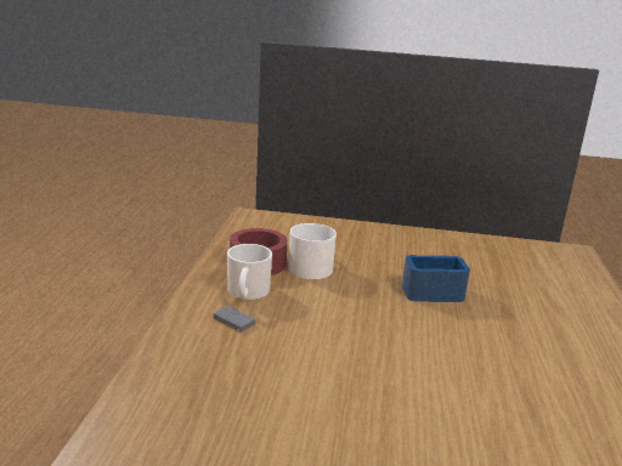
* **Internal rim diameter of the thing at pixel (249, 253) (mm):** 67
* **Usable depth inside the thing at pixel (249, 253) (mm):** 61
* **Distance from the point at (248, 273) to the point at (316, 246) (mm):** 138
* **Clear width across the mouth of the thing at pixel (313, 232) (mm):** 78
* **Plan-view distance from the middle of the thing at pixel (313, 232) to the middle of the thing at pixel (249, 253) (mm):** 136
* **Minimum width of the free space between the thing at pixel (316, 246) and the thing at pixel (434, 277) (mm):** 124
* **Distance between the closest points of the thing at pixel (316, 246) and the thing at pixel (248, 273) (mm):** 60
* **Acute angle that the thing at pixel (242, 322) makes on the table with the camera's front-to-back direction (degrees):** 53
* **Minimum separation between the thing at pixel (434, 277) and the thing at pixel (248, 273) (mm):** 226
